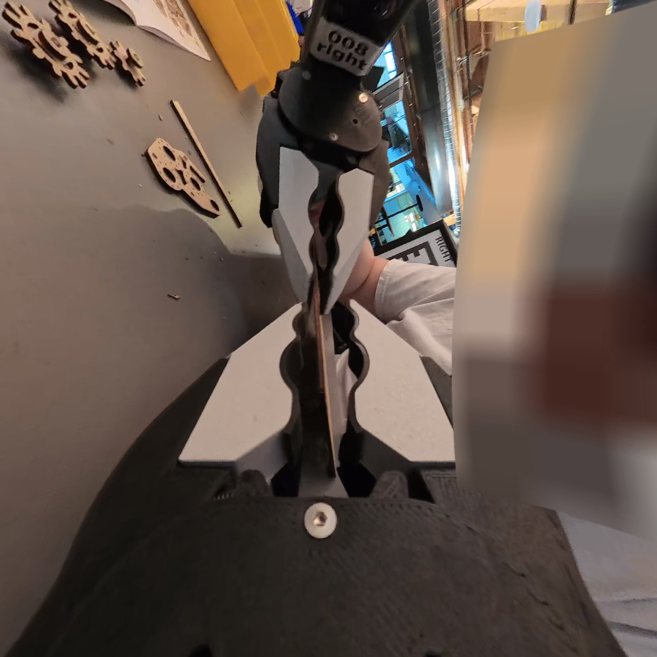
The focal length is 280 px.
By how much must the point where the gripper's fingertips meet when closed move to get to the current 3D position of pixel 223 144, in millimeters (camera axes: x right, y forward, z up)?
(-110, 138, 179)

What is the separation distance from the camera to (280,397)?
0.080 m

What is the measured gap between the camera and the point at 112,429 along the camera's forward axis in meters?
0.105

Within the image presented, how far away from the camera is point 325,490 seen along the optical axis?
0.788 ft

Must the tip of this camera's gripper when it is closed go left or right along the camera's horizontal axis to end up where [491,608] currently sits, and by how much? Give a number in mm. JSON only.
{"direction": "right", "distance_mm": 25}

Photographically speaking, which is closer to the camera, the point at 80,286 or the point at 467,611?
the point at 467,611

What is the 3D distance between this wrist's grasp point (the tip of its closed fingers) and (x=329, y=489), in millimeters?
185

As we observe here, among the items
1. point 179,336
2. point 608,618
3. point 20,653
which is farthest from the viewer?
point 608,618

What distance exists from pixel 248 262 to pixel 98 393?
0.569 feet

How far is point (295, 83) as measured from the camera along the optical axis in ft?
0.573

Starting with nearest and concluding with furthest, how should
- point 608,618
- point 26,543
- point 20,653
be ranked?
point 20,653, point 26,543, point 608,618

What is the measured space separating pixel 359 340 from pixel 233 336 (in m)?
0.121

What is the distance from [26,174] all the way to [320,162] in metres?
0.154

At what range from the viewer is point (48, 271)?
0.338 ft

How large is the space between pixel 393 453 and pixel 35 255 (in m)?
0.139

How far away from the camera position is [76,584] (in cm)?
4.6

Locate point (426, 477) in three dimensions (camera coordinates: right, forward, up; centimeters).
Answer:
(2.2, 6.0, -3.3)

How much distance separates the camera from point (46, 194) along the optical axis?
111mm

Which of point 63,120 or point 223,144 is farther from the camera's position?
point 223,144

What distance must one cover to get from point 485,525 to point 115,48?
0.294 meters

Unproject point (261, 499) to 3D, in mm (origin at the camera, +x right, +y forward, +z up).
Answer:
(-13, 54, -33)

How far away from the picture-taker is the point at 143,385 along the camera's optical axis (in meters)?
0.122

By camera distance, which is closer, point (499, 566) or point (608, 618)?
point (499, 566)

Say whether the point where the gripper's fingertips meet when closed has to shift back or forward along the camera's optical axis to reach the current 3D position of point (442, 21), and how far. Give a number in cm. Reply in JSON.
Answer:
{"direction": "forward", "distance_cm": 418.1}

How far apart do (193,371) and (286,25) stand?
1.488 ft

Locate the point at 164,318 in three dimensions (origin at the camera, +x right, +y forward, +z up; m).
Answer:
(-0.086, 0.144, 0.005)

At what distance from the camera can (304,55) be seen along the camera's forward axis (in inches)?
7.19
